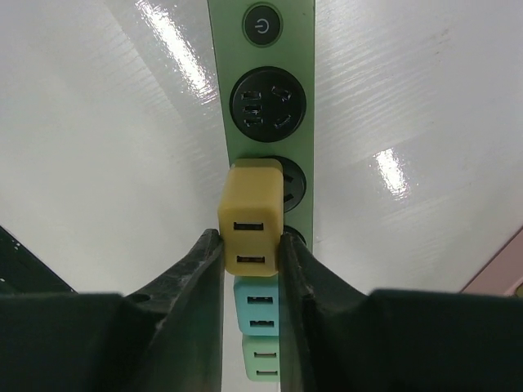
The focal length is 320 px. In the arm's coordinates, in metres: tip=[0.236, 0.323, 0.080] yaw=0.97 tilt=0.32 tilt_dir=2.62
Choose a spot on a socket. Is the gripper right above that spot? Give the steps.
Socket: pixel (267, 95)
Spot straight below the gripper: (254, 233)
Gap right in the picture: about 0.005 m
Gap up in the picture: about 0.054 m
Picture right, in the arm's axes = (cos(yaw), sin(yaw)) = (cos(0.97), sin(0.97)) = (0.565, 0.825)
Picture up, in the arm's axes = (-sin(yaw), cos(yaw)) = (-0.825, 0.565)
Move = gap right * picture right + gap up * picture up = 0.005 * (0.565, 0.825) + 0.054 * (-0.825, 0.565) = (-0.042, 0.035) m
Goal = tip + move = (0.236, 0.323) + (-0.042, 0.035) = (0.194, 0.358) m
Distance to move = sqrt((-0.042)^2 + 0.035^2) = 0.055 m
Lined up (within 0.02 m)? 0.055 >= 0.02, so no
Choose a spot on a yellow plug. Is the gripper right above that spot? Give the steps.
Yellow plug: pixel (251, 204)
Spot straight below the gripper: (254, 233)
Gap right in the picture: about -0.001 m
Gap up in the picture: about 0.022 m
Picture right, in the arm's axes = (cos(yaw), sin(yaw)) = (cos(0.97), sin(0.97)) = (0.565, 0.825)
Picture up, in the arm's axes = (-sin(yaw), cos(yaw)) = (-0.825, 0.565)
Move = gap right * picture right + gap up * picture up = -0.001 * (0.565, 0.825) + 0.022 * (-0.825, 0.565) = (-0.019, 0.012) m
Goal = tip + move = (0.236, 0.323) + (-0.019, 0.012) = (0.217, 0.335) m
Distance to move = sqrt((-0.019)^2 + 0.012^2) = 0.022 m
Lined up (within 0.02 m)? 0.022 >= 0.02, so no
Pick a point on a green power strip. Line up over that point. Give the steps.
Green power strip: pixel (257, 36)
Spot straight below the gripper: (254, 233)
Gap right in the picture: about 0.000 m
Gap up in the picture: about 0.080 m
Picture right, in the arm's axes = (cos(yaw), sin(yaw)) = (cos(0.97), sin(0.97)) = (0.565, 0.825)
Picture up, in the arm's axes = (-sin(yaw), cos(yaw)) = (-0.825, 0.565)
Move = gap right * picture right + gap up * picture up = 0.000 * (0.565, 0.825) + 0.080 * (-0.825, 0.565) = (-0.066, 0.045) m
Goal = tip + move = (0.236, 0.323) + (-0.066, 0.045) = (0.170, 0.368) m
Distance to move = sqrt((-0.066)^2 + 0.045^2) = 0.080 m
Already lined up (within 0.02 m)? 0.080 >= 0.02, so no
